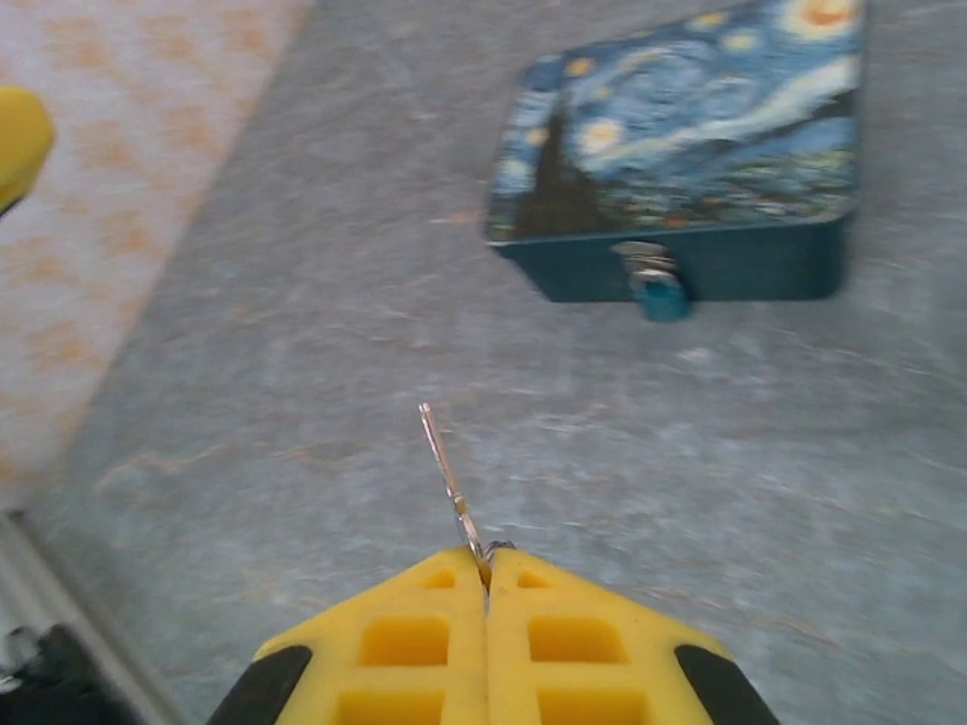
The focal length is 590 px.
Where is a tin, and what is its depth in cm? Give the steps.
Pixel: (688, 144)
Edge pixels: (496, 160), (855, 160)
Size in the image = 855 - 496 = 359 px
Actual size ≈ 17.6 cm
Distance from the camera = focal length · actual size / size in the image = 590 · 17.6 / 359 = 28.9 cm
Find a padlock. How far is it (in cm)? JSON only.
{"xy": [658, 292], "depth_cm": 30.6}
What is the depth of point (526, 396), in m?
0.354
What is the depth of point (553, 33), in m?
0.466
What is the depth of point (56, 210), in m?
0.602
